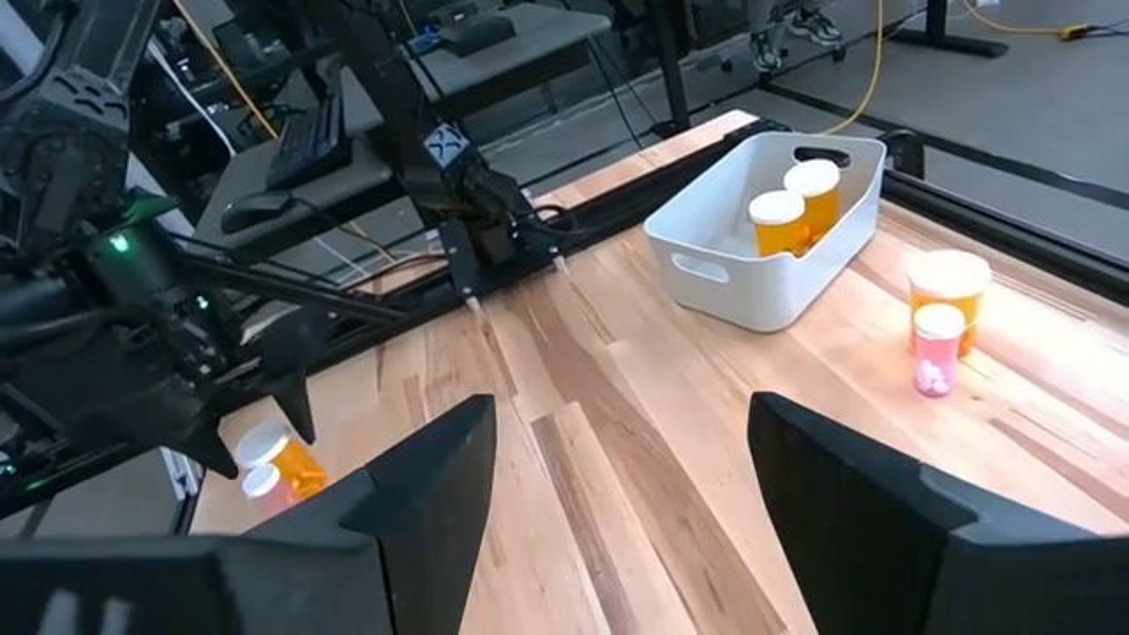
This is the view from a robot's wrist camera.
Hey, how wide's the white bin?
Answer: 0.221 m
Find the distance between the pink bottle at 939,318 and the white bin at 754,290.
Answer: 0.128 m
